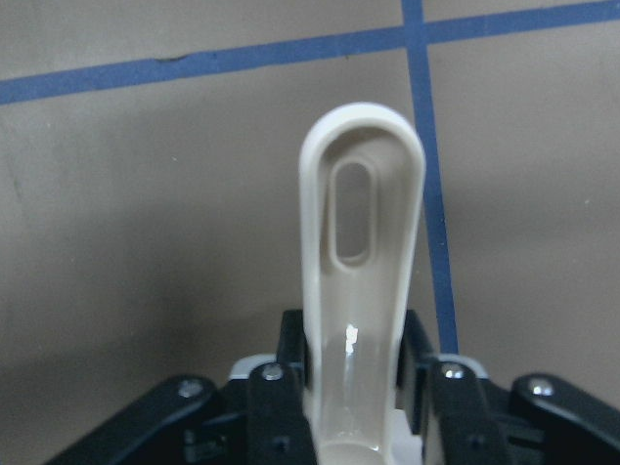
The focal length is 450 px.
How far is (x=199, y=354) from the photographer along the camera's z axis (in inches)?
8.67

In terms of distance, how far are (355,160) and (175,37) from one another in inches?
4.55

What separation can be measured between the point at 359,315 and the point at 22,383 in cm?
17.1

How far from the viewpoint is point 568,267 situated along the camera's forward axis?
23.3cm

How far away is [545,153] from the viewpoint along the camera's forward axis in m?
0.22

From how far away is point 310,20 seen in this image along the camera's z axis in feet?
0.67

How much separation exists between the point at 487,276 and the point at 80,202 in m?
0.20

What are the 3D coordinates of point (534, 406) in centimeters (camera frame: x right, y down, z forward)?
(4.9, 3.8, 9.9)

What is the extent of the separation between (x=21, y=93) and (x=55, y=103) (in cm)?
1.5

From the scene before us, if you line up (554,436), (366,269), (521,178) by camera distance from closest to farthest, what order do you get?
(554,436)
(366,269)
(521,178)

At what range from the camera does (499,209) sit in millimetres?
225

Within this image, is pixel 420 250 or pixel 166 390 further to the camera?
pixel 420 250

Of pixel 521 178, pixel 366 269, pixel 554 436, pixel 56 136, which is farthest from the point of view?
pixel 521 178

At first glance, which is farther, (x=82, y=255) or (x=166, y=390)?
(x=82, y=255)

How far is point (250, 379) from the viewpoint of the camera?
10.5 centimetres

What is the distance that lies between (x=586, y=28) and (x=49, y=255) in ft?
0.91

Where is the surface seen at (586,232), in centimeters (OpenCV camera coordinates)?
(14.2, 0.0, 23.1)

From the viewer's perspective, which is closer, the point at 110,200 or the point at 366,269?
the point at 366,269

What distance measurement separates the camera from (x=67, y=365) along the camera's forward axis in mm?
215

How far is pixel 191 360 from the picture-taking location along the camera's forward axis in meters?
0.22

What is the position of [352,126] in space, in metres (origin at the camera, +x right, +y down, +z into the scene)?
(0.011, -0.028, 0.119)

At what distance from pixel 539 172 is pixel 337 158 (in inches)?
5.53

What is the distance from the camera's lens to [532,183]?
22.5 centimetres
